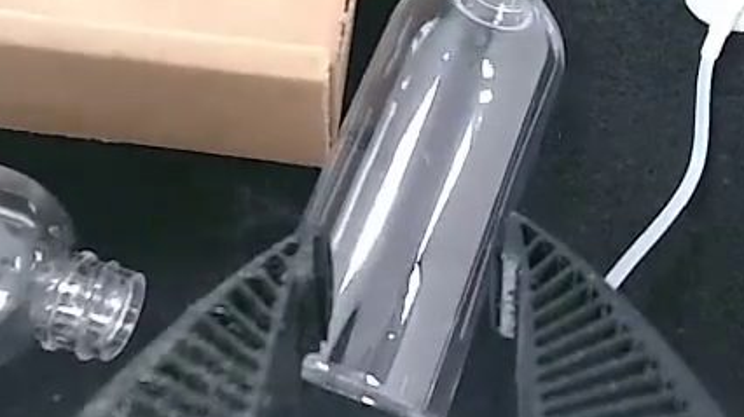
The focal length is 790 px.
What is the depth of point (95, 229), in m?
0.182
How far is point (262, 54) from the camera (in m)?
0.140
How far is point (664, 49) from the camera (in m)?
0.205
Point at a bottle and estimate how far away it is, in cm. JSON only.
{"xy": [421, 180], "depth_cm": 15.5}
